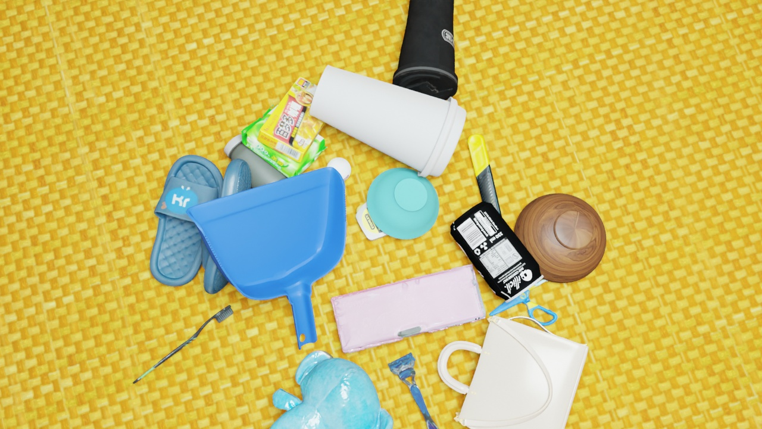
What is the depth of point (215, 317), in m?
0.850
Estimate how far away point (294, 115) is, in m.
0.859
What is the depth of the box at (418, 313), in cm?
85.7
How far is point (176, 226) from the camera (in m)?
0.839
